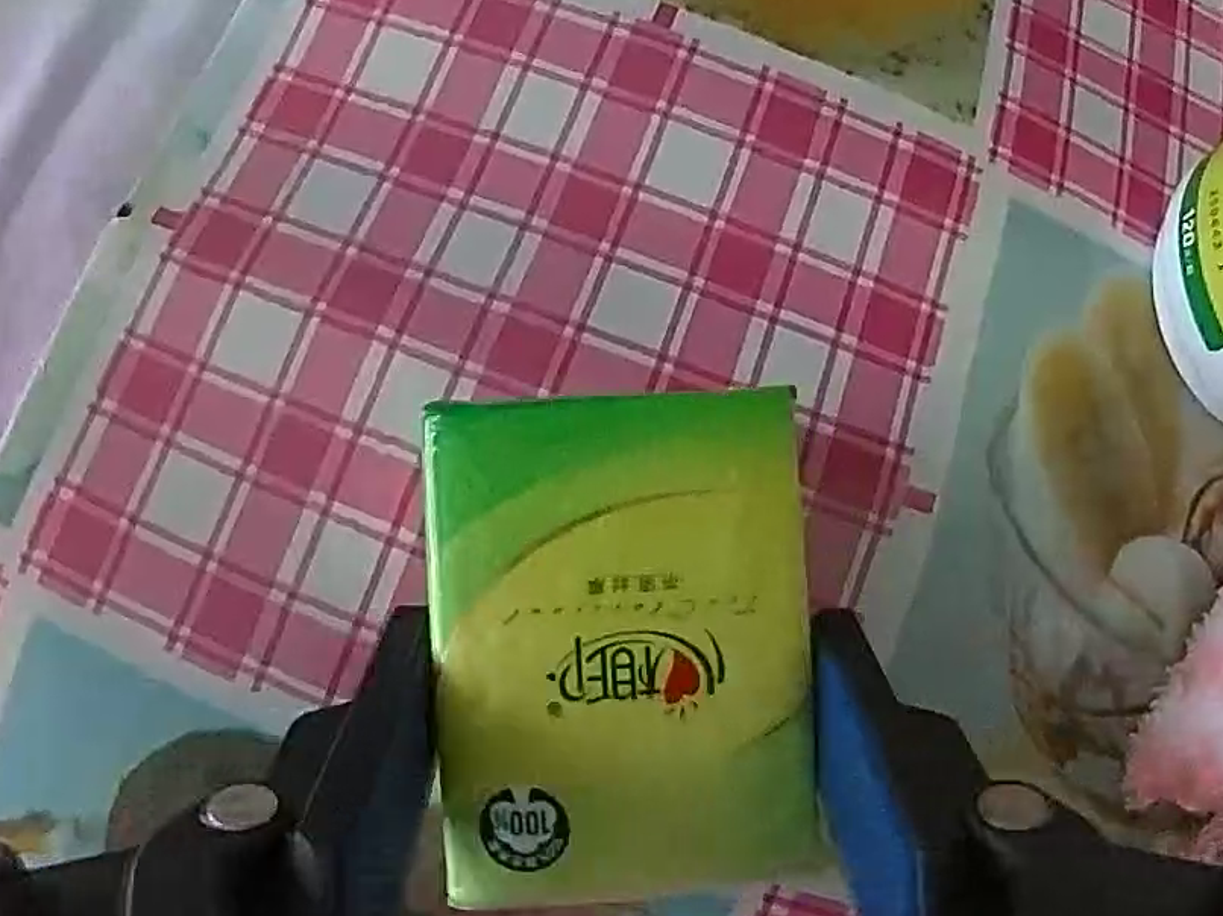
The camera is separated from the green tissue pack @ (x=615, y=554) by 4.1 in.
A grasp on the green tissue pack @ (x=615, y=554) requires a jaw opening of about 1.7 in.
